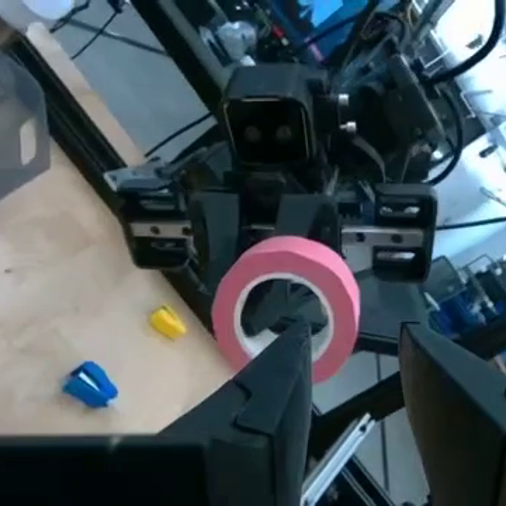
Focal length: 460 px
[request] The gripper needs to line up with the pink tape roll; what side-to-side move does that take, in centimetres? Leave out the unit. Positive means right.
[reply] -1.7
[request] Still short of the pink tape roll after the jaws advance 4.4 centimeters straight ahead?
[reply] yep
